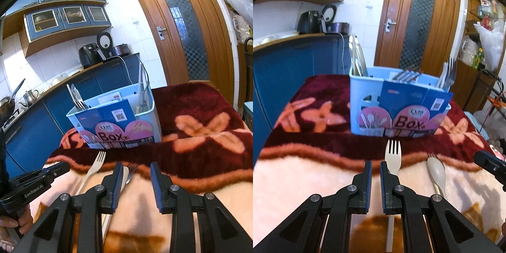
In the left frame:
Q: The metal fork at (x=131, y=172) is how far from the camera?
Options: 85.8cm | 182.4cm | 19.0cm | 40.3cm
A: 19.0cm
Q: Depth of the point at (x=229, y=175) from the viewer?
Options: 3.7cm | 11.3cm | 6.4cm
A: 11.3cm
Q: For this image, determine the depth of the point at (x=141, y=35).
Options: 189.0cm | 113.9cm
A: 113.9cm
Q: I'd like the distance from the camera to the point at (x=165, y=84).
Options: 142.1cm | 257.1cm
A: 142.1cm
